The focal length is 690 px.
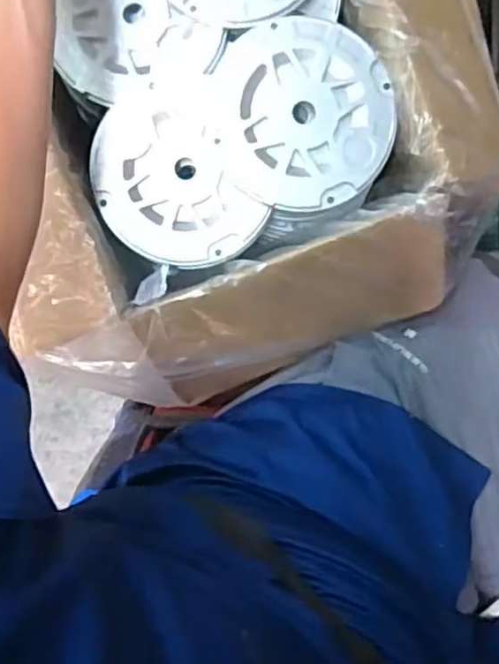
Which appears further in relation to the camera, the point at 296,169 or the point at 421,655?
the point at 296,169

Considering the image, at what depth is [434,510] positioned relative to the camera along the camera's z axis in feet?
1.78

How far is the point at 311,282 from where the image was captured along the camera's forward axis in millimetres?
515

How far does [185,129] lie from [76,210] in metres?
0.10

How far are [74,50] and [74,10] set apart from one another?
0.03m

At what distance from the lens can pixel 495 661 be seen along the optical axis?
56.5 centimetres

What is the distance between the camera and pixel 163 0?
520mm

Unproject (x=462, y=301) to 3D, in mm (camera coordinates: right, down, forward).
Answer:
(183, -26, 606)

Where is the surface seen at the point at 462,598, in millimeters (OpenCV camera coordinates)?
(163, 204, 534)

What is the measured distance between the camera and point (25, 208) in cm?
39.9

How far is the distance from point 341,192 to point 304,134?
5.0 cm

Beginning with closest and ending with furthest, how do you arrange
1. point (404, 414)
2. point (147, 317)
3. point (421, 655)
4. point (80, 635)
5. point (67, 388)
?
point (80, 635), point (421, 655), point (147, 317), point (404, 414), point (67, 388)

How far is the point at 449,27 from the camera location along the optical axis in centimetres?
51.5

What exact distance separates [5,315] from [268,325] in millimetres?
204

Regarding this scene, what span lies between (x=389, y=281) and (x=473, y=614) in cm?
26.8

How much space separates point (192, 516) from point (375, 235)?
0.23 meters

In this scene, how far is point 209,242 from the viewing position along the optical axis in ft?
1.71

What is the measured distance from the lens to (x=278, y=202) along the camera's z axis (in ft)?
1.70

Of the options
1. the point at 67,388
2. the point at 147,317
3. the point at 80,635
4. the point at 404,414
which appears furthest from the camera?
the point at 67,388

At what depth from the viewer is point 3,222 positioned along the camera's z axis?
38.5 centimetres

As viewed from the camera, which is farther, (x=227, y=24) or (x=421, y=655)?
(x=227, y=24)

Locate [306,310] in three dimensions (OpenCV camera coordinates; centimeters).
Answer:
(4.4, -1.6, 53.4)
